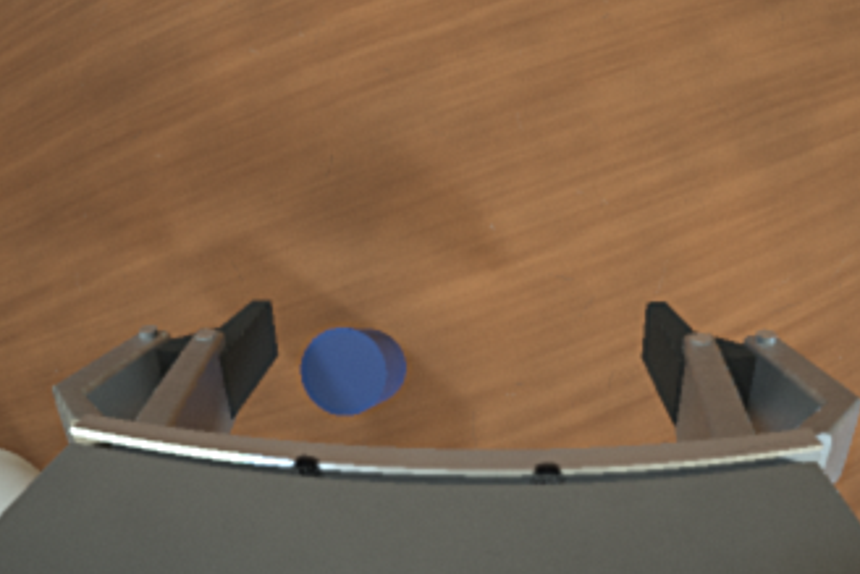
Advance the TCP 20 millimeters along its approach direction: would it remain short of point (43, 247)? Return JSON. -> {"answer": true}
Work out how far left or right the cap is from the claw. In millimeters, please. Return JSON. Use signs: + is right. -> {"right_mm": -27}
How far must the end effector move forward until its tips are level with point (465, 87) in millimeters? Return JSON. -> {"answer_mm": 65}
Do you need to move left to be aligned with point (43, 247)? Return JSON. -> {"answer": true}
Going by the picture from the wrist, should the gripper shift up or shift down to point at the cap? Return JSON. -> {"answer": "down"}
